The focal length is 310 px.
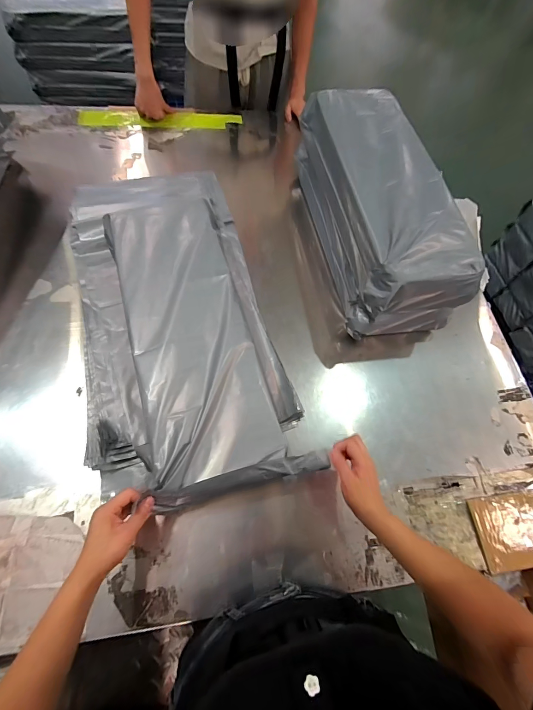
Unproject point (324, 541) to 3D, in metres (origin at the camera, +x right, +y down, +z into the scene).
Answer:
(0.105, 0.340, 0.567)

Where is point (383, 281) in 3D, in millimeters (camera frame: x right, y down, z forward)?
(213, -134, 567)

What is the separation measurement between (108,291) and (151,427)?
40.2 cm

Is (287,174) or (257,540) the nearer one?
(257,540)

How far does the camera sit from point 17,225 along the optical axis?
2.912 feet

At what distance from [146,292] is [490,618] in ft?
2.24

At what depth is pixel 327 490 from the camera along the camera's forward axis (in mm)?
594

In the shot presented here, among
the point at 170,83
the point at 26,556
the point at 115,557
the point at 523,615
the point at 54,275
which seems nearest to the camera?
the point at 523,615

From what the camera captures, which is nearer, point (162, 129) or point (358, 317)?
point (358, 317)

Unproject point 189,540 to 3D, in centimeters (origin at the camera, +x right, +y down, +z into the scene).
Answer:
(-13.1, 31.8, 53.3)

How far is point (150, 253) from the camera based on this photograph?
2.122 ft

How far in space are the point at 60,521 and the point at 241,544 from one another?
309mm

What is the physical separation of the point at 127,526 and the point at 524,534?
2.374 ft

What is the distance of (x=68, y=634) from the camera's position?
33.5 centimetres

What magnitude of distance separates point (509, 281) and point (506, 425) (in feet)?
4.26

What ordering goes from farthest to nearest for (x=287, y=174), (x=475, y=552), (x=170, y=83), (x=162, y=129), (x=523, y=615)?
(x=170, y=83)
(x=287, y=174)
(x=162, y=129)
(x=475, y=552)
(x=523, y=615)

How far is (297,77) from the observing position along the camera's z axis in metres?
1.10

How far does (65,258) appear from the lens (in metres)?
0.75

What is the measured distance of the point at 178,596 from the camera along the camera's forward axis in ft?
1.64

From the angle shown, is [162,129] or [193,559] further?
[162,129]

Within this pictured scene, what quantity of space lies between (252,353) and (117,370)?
0.962ft

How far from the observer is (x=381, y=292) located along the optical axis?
57.2 cm

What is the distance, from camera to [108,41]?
1694mm
